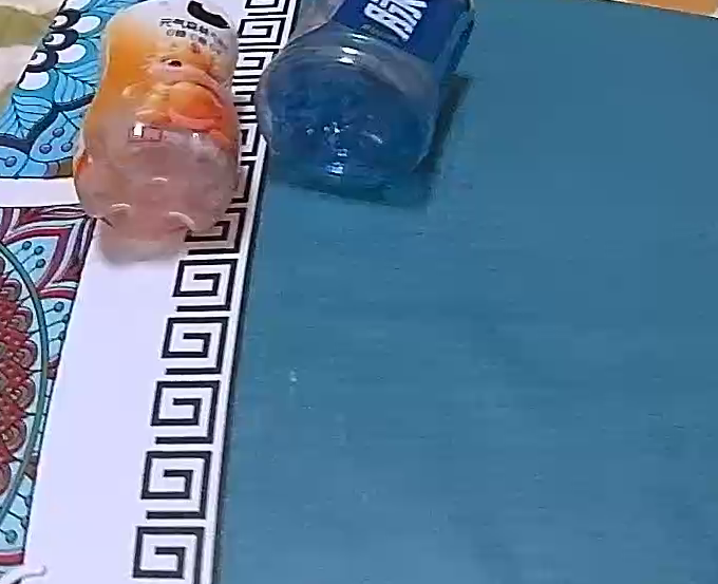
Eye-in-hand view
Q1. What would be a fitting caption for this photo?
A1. Two plastic bottles rest on a teal surface with a patterned border.

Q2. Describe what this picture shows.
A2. A clear bottle with an orange and white label and a bluish bottle with a dark blue label lie near the top of a teal surface edged by a white strip with a black Greek key pattern, with colourful ornate designs at the left.

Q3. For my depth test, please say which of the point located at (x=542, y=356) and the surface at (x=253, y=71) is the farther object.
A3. The surface at (x=253, y=71), I'd say.

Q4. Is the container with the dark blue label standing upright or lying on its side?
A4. It is lying on its side.

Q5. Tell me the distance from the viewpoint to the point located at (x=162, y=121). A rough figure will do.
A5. Around 10 in.

